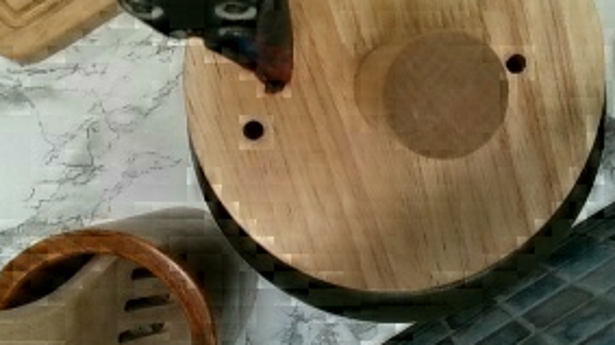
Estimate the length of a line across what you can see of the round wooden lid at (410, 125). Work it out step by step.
Real span: about 14.2 cm
Opposite edges: (190, 125), (598, 125)
Span in the image = 598 - 190 = 408 px
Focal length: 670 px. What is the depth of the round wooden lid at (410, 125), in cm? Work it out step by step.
Distance from the camera = focal length * real span / span in the image = 670 * 14.2 / 408 = 23.3 cm
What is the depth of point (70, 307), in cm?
26.9
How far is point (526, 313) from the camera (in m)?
0.34
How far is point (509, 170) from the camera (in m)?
0.23
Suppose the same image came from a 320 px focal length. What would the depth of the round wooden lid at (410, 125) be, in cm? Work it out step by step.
Distance from the camera = focal length * real span / span in the image = 320 * 14.2 / 408 = 11.1 cm
